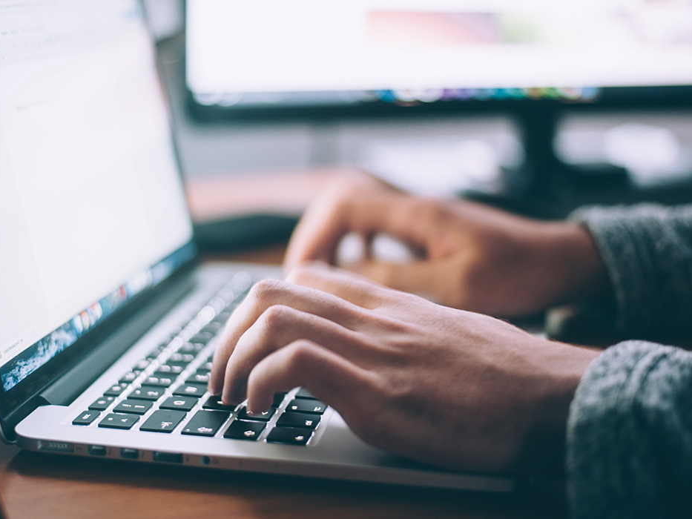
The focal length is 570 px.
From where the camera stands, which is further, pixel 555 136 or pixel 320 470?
pixel 555 136

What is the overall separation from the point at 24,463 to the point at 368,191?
0.38 meters

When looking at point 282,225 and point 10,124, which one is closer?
point 10,124

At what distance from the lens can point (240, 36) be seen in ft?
2.30

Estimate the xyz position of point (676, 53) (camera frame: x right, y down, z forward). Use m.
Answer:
(0.43, -0.27, 0.73)

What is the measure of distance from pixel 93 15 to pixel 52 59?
0.09 meters

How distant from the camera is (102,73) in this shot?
49 centimetres

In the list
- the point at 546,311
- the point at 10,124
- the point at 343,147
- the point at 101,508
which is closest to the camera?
the point at 101,508

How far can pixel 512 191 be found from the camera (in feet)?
2.59

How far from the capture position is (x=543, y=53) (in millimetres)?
726

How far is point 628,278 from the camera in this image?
1.55ft

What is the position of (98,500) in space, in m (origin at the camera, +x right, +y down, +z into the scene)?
(-0.13, 0.12, 0.29)

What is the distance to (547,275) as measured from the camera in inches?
20.0

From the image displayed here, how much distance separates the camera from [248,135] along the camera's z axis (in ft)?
3.92

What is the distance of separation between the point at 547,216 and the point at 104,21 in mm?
514

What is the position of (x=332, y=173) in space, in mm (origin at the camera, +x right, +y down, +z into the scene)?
(-25, -161, 1068)

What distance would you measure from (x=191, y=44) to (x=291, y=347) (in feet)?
1.76

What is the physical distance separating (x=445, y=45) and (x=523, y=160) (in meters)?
0.24

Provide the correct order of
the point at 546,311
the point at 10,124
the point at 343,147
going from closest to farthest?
the point at 10,124
the point at 546,311
the point at 343,147

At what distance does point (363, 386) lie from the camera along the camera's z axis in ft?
0.97

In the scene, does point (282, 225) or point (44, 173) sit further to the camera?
point (282, 225)

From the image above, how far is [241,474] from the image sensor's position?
309 millimetres

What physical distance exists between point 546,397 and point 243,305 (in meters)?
0.18
